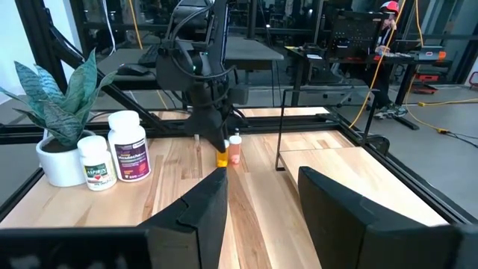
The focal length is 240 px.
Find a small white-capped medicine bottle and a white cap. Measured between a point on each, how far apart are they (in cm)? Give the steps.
Small white-capped medicine bottle: at (127, 134), depth ≈ 42.9 cm
White cap: at (92, 144), depth ≈ 41.9 cm
Difference in the image plane ≈ 6.0 cm
Depth difference = 42.9 - 41.9 = 1.0 cm
Distance = √(difference in the image plane² + depth difference²) = √(6.0² + 1.0²) = 6.1 cm
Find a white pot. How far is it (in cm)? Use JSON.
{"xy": [62, 165], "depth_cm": 43.6}
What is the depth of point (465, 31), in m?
3.831
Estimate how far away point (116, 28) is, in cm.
312.3
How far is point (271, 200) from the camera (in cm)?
45.0
